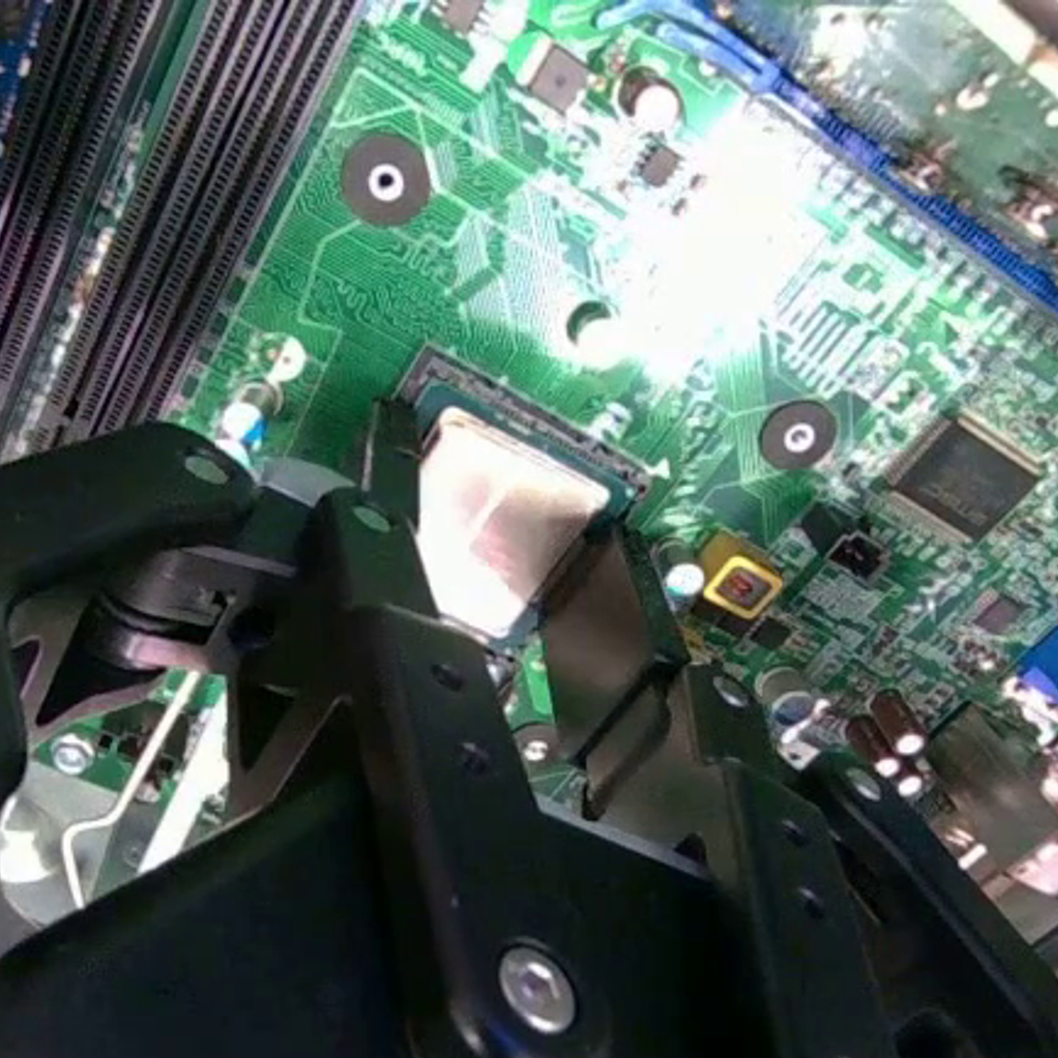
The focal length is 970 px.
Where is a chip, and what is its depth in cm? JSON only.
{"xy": [963, 477], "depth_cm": 15.6}
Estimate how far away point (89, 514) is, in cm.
9.5
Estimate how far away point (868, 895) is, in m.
0.115
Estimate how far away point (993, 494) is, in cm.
15.7
